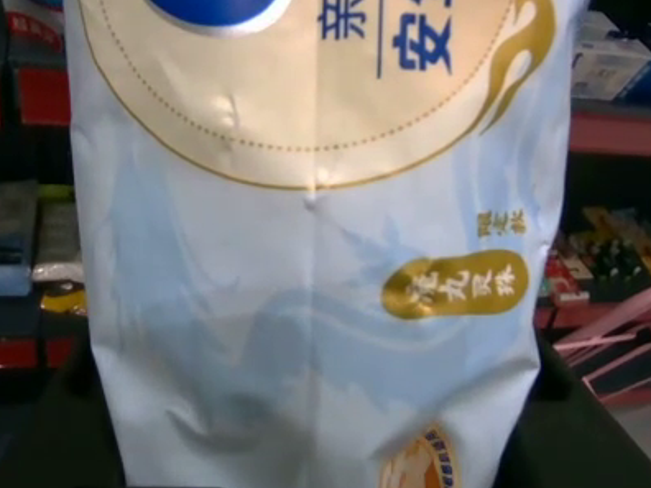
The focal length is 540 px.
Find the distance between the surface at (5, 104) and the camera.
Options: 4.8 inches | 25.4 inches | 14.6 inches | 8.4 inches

14.6 inches

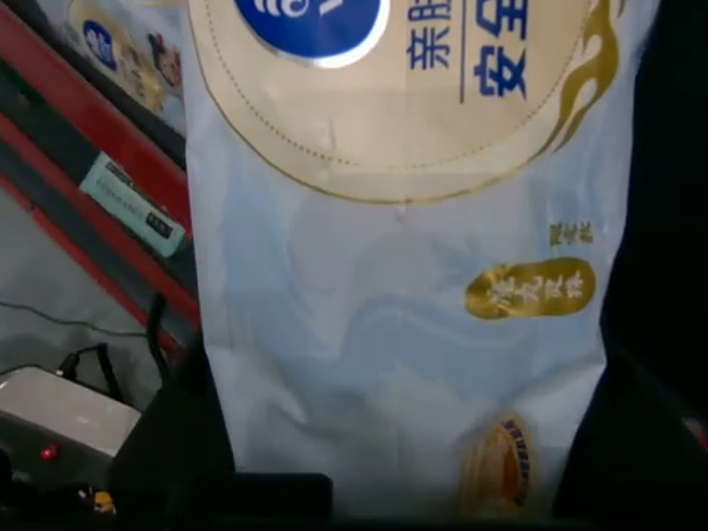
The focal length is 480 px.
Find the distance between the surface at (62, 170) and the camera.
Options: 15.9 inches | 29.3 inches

29.3 inches

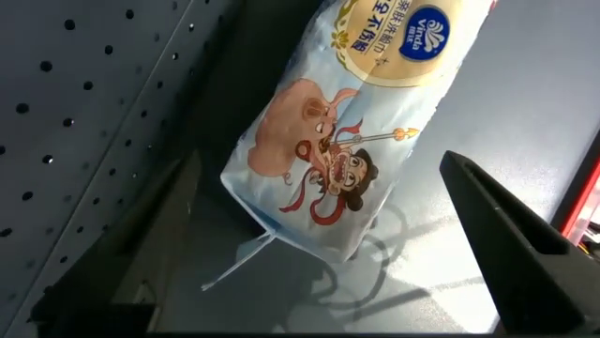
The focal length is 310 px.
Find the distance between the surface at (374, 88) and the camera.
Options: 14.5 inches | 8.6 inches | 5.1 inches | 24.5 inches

5.1 inches

